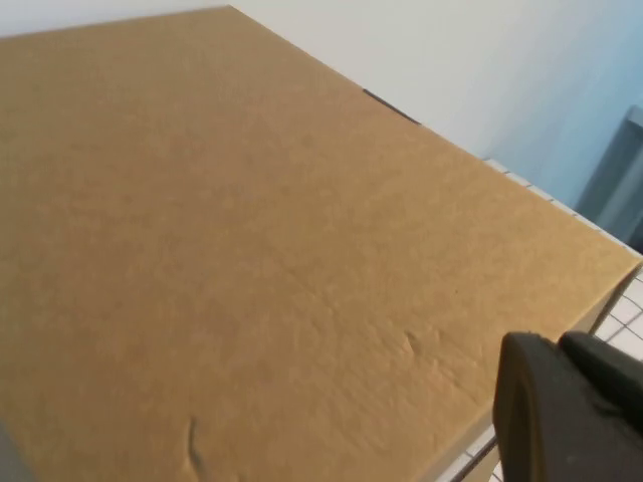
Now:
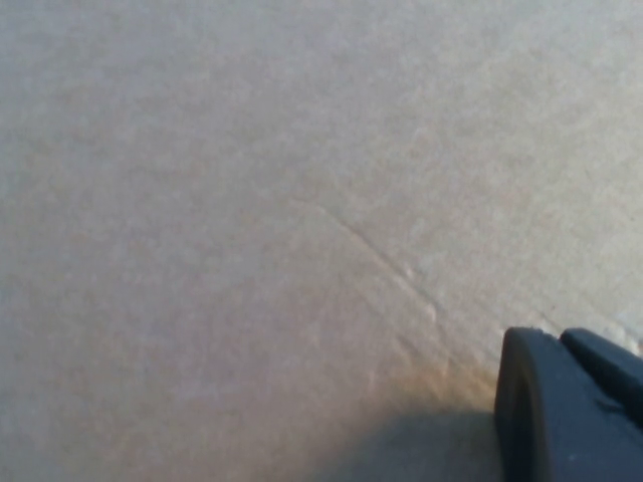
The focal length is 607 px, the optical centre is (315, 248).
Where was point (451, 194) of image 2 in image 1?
[349, 265]
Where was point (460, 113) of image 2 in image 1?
[356, 227]
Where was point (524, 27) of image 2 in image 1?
[394, 186]
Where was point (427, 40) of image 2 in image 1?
[339, 189]
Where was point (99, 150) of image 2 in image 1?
[150, 231]
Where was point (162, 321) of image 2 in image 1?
[187, 317]
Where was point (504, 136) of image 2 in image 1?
[380, 239]
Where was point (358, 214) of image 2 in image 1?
[297, 272]
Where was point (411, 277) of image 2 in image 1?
[325, 303]
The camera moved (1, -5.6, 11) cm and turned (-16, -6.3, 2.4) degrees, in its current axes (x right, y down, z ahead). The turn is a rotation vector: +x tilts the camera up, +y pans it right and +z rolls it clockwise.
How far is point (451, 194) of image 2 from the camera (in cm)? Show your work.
Match in image 1: (349, 265)
Lens distortion: small
Corrected for the turn = (349, 265) rotated by (16, 6.3, -2.4) degrees = (416, 88)
Shift in y = 88 − 194 = -106 px
Pixels from centre = 88 − 248 = -160 px
Depth = (focal length × move down − pixels from centre × move ahead) ÷ shift = (607 × (-5.6) − (-160) × 11) ÷ (-106) = (-3399.2 − (-1760)) ÷ (-106) = -1639.2 ÷ (-106) = 15.5 cm
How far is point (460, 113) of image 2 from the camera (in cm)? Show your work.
Match in image 1: (356, 227)
Lens distortion: small
Corrected for the turn = (356, 227) rotated by (16, 6.3, -2.4) degrees = (423, 46)
Shift in y = 46 − 113 = -67 px
Pixels from centre = 46 − 248 = -202 px
Depth = (focal length × move down − pixels from centre × move ahead) ÷ shift = (607 × (-5.6) − (-202) × 11) ÷ (-67) = (-3399.2 − (-2222)) ÷ (-67) = -1177.2 ÷ (-67) = 17.6 cm
